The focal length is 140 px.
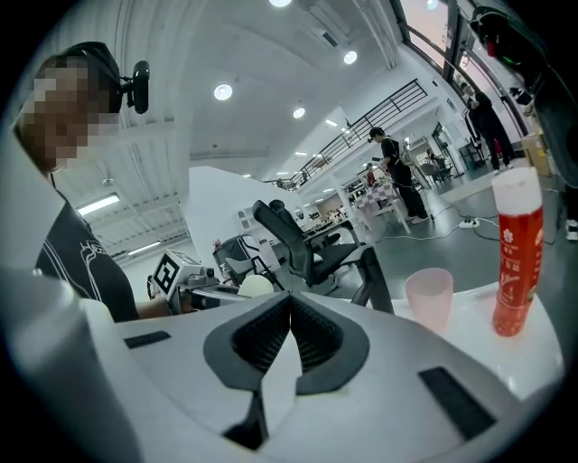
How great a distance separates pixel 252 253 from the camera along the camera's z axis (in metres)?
2.394

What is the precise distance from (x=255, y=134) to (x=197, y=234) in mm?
5457

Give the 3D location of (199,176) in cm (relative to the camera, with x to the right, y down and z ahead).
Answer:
(-251.5, -138.1, 319.5)

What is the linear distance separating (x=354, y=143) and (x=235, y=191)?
5.240 metres

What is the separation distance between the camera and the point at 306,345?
0.080 m

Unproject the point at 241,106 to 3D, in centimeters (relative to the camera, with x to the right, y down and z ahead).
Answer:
(-181.7, -442.5, 385.6)

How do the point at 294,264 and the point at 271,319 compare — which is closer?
the point at 271,319

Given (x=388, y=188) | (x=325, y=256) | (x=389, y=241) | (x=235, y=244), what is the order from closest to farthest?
(x=325, y=256)
(x=388, y=188)
(x=389, y=241)
(x=235, y=244)

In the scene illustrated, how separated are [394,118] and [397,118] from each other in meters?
0.135

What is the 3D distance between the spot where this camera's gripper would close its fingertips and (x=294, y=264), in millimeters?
1022

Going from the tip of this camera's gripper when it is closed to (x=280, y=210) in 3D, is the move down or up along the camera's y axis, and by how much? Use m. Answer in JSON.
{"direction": "up", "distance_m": 0.255}

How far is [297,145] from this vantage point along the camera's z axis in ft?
22.182

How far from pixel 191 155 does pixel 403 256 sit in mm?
7592

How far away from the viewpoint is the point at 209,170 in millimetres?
3478

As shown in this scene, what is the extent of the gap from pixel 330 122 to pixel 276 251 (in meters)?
6.304

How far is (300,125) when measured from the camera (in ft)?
18.720

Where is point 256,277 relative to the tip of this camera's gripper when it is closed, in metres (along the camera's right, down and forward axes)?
(-0.048, 0.026, 0.100)

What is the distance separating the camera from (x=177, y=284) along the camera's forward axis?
16.5cm

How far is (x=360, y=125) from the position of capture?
4.522 meters

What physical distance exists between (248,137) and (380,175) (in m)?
5.846

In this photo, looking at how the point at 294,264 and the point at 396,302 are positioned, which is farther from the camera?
the point at 294,264

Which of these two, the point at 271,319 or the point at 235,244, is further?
the point at 235,244

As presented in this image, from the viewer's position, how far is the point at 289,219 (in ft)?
5.046

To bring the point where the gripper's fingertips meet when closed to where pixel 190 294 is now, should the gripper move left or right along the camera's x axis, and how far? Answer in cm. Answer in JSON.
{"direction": "left", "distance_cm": 14.6}

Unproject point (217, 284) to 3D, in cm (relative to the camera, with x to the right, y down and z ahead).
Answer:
(-14.8, 11.4, 24.2)

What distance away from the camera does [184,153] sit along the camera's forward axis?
152.2cm

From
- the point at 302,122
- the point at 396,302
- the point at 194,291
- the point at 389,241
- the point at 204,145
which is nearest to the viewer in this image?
the point at 194,291
